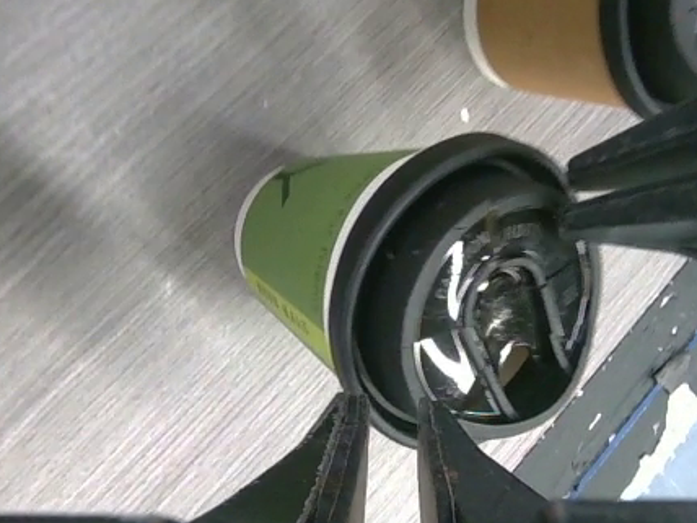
Along the approach vector, what's the offset from the TCP to the brown cup at x=632, y=20 (millimetres)?

Approximately 124 mm.

Robot, is the lid at x=692, y=0 under 270 mm from your finger tips?

yes

Is the arm lined up on the brown cup at x=632, y=20, give or take 50 mm?

no

